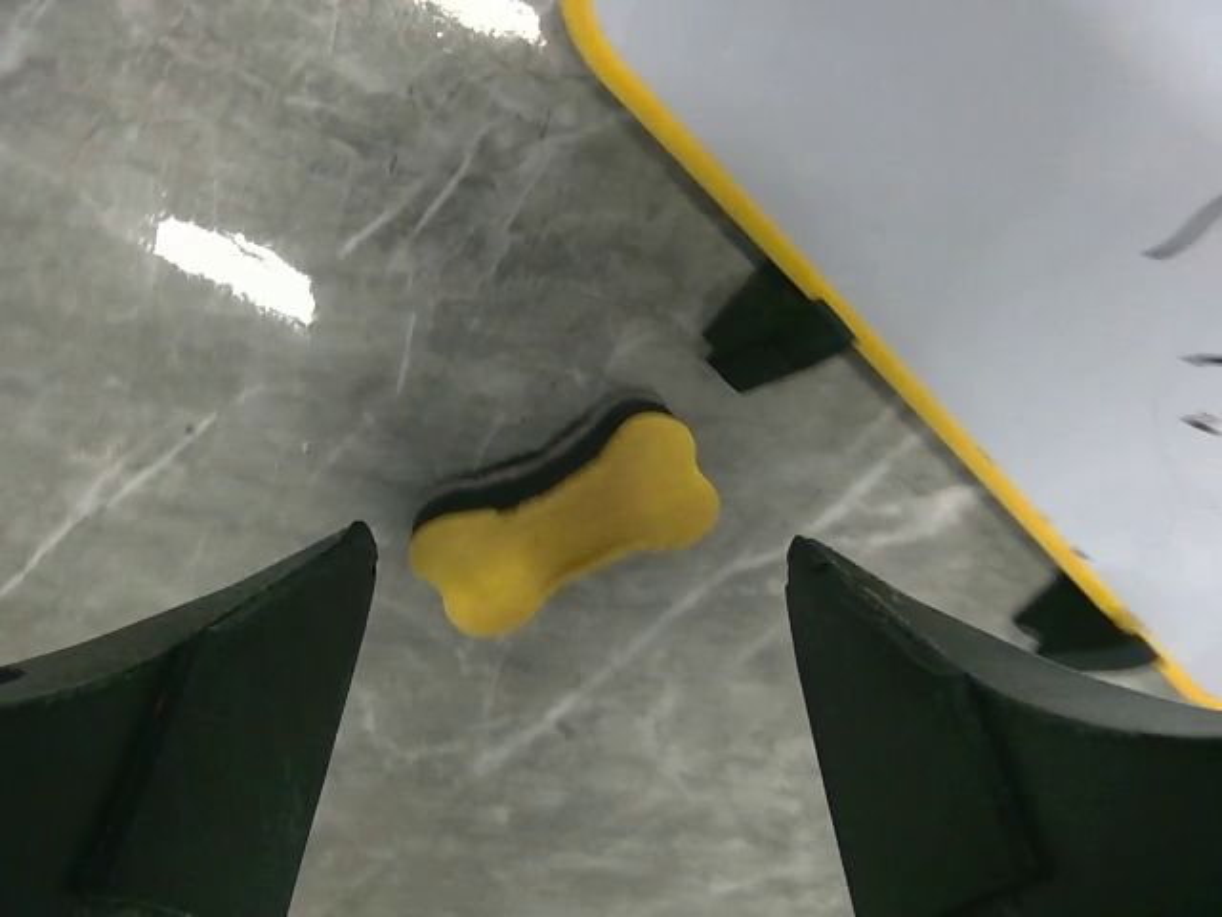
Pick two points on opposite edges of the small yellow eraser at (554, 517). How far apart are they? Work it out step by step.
Physical span: about 7.2 cm
Edge pixels: (425, 579), (695, 450)
Span in pixels = sqrt((695 - 425)^2 + (579 - 450)^2) = 299 px
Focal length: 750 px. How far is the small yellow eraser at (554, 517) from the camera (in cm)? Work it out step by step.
Distance from the camera = focal length * physical span / span in pixels = 750 * 7.2 / 299 = 18.1 cm
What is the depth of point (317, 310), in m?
0.166
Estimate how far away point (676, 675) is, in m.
0.230
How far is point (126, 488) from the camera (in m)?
0.177
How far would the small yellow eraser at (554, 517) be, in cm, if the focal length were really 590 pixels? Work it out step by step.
Distance from the camera = focal length * physical span / span in pixels = 590 * 7.2 / 299 = 14.2 cm
